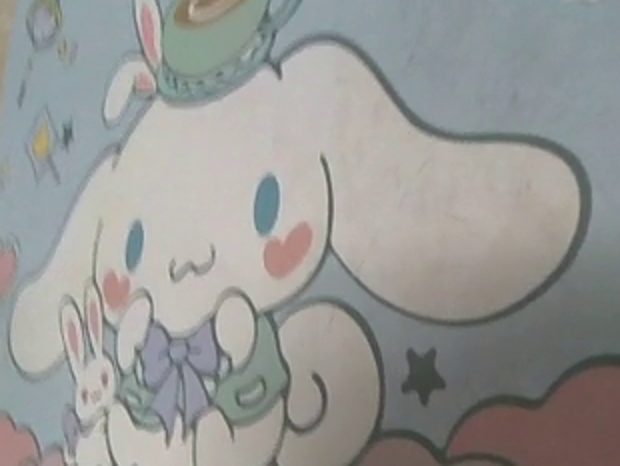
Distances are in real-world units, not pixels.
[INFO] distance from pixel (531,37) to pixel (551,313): 0.028 m
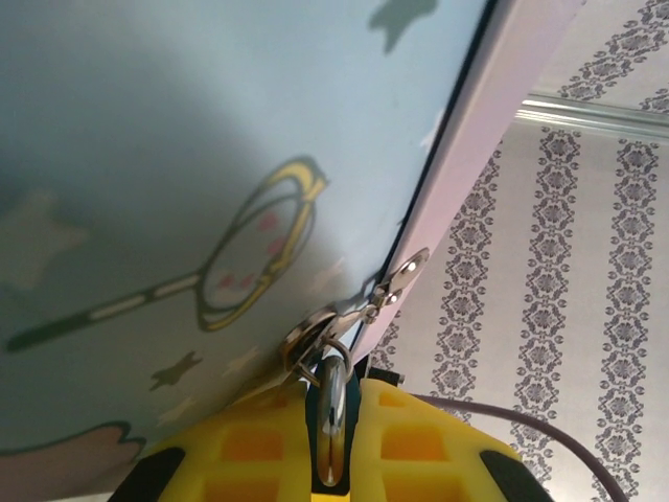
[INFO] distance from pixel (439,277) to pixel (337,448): 0.646 m
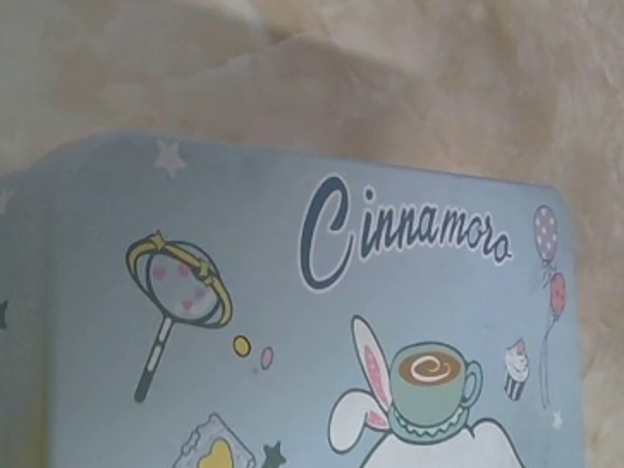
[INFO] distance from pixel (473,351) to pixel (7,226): 0.114 m
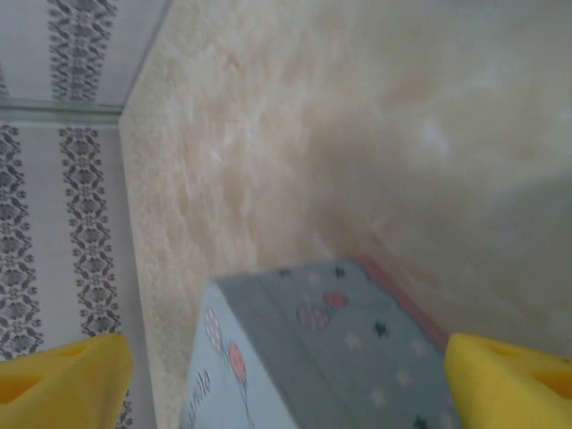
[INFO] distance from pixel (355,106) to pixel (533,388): 0.130 m
